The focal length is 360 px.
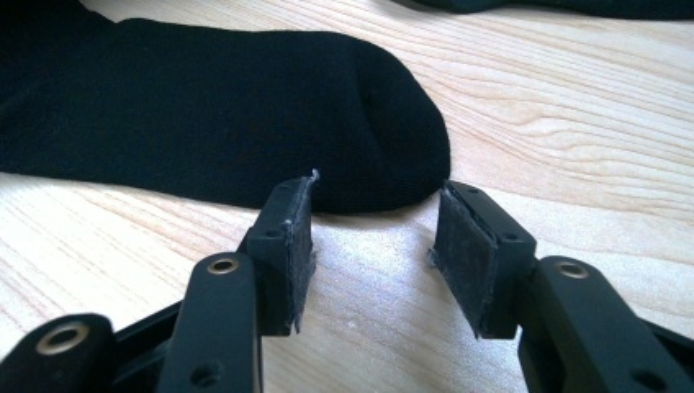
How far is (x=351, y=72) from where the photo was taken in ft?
0.429

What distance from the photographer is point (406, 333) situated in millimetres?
98

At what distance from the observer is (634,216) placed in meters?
0.117

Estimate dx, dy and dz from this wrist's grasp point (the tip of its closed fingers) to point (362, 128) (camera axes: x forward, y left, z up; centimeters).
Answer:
(0.7, 0.3, 2.9)

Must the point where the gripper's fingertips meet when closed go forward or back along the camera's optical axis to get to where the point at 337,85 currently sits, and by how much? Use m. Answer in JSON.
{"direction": "forward", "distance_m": 0.021}

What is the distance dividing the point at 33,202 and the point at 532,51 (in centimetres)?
20.2

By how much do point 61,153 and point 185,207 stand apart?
52mm

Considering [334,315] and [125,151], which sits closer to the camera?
[334,315]

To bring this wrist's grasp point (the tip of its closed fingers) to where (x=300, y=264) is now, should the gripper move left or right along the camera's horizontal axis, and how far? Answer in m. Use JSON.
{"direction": "left", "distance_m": 0.019}

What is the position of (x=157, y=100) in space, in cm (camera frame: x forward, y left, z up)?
(13.7, 7.3, 3.7)

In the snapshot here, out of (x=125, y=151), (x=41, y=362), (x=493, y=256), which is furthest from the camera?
(x=125, y=151)

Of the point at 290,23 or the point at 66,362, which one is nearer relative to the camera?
the point at 66,362

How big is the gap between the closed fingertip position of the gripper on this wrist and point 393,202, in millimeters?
9

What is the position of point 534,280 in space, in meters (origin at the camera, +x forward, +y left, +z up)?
(0.066, -0.035, -0.016)

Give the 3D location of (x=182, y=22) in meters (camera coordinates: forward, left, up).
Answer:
(0.165, 0.076, 0.081)

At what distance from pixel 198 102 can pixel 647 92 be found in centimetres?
18.2

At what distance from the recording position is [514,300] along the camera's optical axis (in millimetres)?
70

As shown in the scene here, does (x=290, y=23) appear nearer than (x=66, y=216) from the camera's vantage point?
No

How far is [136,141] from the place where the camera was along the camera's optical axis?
12.7cm

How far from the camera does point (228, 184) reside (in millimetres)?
119

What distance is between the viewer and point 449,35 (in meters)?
0.163

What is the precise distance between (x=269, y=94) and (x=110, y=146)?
5.9 centimetres

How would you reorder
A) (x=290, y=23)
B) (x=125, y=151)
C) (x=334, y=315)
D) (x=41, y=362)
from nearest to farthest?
(x=41, y=362)
(x=334, y=315)
(x=125, y=151)
(x=290, y=23)

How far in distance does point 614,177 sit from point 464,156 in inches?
2.11

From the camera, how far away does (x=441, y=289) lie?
0.104 m

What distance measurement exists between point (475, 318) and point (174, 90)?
0.435 ft

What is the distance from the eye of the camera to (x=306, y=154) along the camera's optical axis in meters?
0.117
